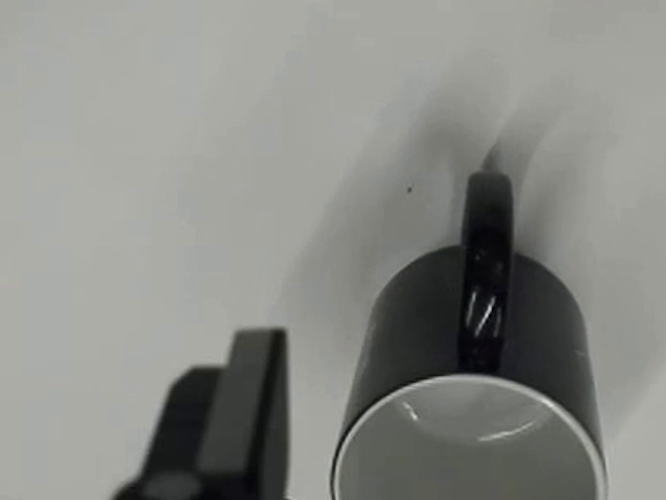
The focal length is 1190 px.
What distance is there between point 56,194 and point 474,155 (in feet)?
0.509

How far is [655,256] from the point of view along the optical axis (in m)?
0.418

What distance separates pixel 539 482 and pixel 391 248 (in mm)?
100

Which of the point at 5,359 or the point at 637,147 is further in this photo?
the point at 5,359

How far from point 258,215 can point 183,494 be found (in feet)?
1.062

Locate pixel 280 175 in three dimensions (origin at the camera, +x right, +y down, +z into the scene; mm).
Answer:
(-18, -27, 430)

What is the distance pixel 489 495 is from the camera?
398 mm

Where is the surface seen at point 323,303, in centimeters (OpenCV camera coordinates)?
(-0.3, 2.0, 44.5)

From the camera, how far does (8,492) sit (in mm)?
498

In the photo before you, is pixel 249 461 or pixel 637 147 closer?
pixel 249 461

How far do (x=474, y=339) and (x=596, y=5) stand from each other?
0.411ft

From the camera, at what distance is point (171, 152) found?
1.421ft

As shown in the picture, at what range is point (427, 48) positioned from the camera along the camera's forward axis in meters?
0.404

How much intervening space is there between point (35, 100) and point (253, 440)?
0.330m

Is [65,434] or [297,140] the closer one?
[297,140]

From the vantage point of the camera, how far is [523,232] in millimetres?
423

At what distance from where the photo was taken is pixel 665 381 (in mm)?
435

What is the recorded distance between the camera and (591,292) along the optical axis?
42.7cm

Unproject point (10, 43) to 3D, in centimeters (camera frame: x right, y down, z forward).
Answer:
(-11.4, -7.3, 42.8)

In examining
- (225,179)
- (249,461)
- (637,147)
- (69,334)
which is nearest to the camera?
(249,461)

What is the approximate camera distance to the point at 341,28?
1.332 ft

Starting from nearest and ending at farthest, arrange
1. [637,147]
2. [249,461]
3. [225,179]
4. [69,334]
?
1. [249,461]
2. [637,147]
3. [225,179]
4. [69,334]

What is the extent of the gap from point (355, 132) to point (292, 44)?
1.48 inches
